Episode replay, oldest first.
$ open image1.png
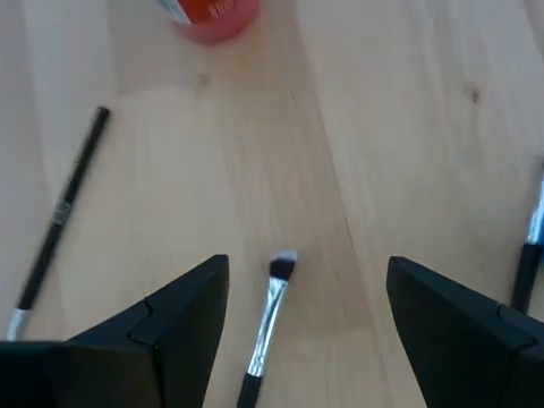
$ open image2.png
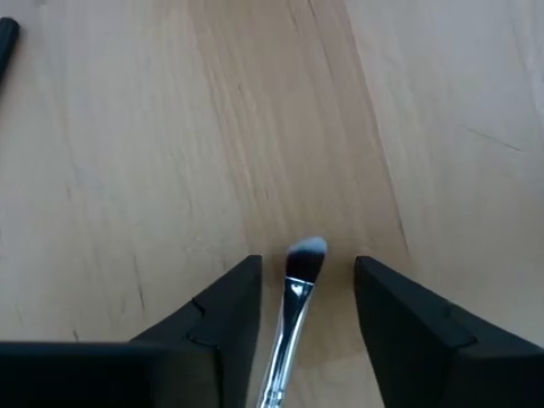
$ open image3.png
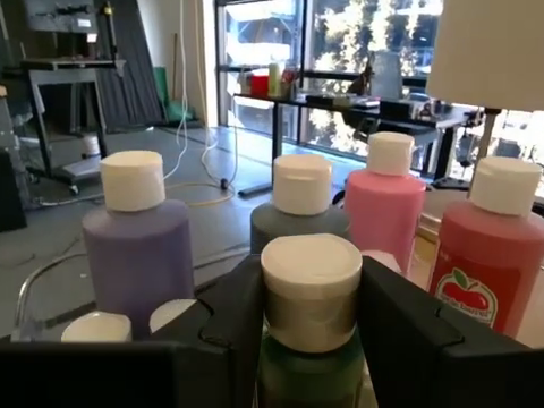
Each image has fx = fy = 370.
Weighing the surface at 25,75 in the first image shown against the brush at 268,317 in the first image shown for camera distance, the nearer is the brush at 268,317 in the first image shown.
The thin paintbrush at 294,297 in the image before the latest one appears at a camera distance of 10.9 centimeters.
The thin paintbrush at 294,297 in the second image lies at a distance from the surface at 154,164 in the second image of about 5.9 centimeters.
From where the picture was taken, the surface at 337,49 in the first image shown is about 16.9 centimeters away.
